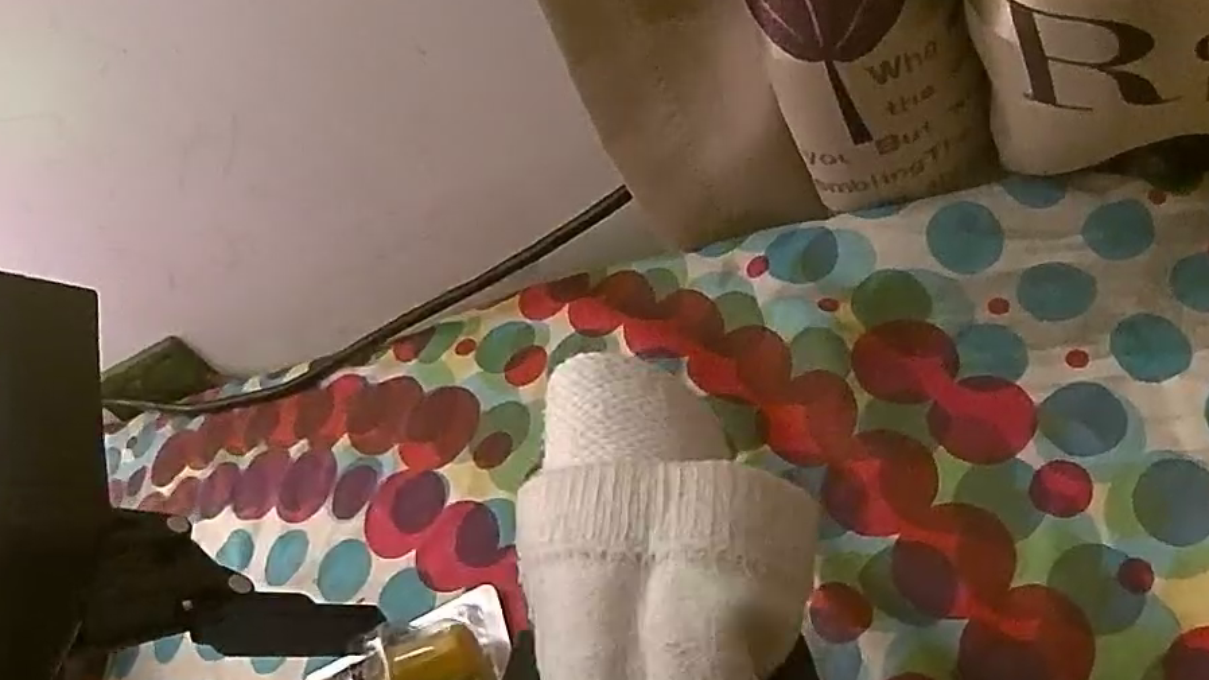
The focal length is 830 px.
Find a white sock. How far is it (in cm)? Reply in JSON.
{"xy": [667, 562], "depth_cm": 10.1}
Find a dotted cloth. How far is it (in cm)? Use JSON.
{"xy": [1108, 434], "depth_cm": 19.0}
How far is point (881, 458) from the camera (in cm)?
21.3
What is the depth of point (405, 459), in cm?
28.7
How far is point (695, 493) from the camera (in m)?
0.102
